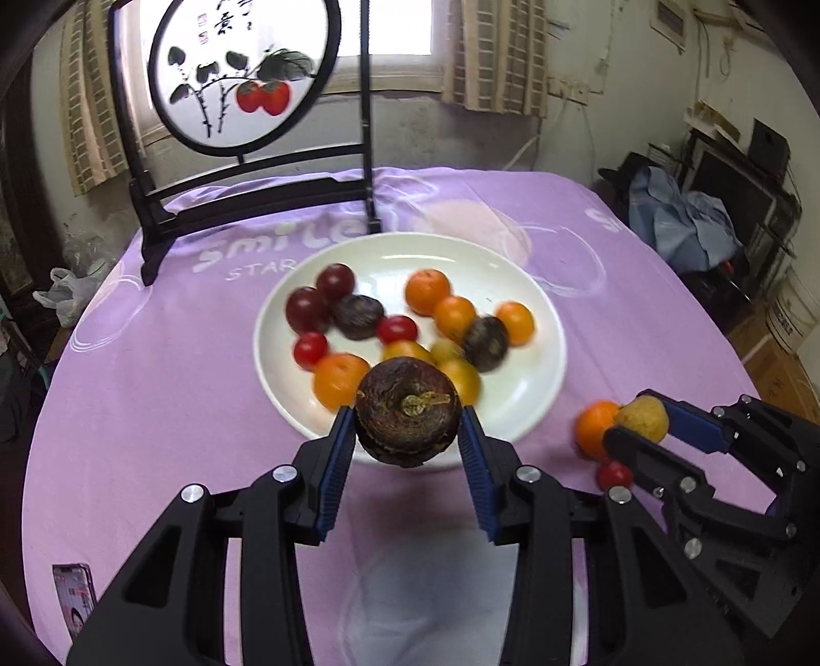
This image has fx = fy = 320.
### Jaw opening for the dark brown wrinkled fruit at (408, 408)?
1) 2.1cm 2) 0.7cm 3) 1.2cm 4) 3.9cm
4

### Compute the norm of the vector from the dark brown wrinkled fruit at (408, 408) to the red tomato at (311, 345).
1) 38.2cm 2) 14.0cm 3) 23.2cm
2

### What's the range from the camera to the red tomato at (311, 345)?
1) 23.0cm 2) 12.2cm
1

### What's the depth of the cloth at (158, 403) in this frame?
1) 21.9cm 2) 6.1cm 3) 11.6cm 4) 3.3cm
1

